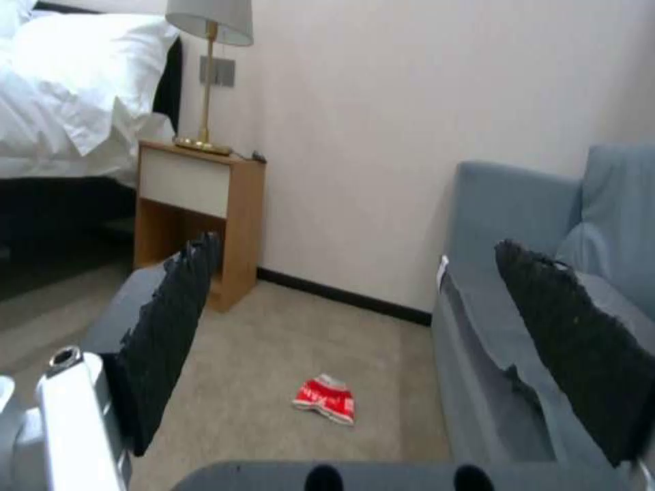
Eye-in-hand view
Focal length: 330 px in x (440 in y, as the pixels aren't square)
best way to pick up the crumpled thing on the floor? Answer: Pinch it gently from above
Depth to point (403, 440), please. Give it in centimeters. Leave out the unit. Answer: 88
Which one's nearer, point (223, 122) or the red-and-white packet near (325, 399)? Answer: red-and-white packet near (325, 399)
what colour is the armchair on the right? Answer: Blue-grey
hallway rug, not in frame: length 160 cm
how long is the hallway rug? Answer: The hallway rug is 160 cm long.
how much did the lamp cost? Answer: Can't tell the lamp's price from a photo.
Figure out whether point (584, 123) or point (639, 300) is nearer the camera. Answer: point (639, 300)
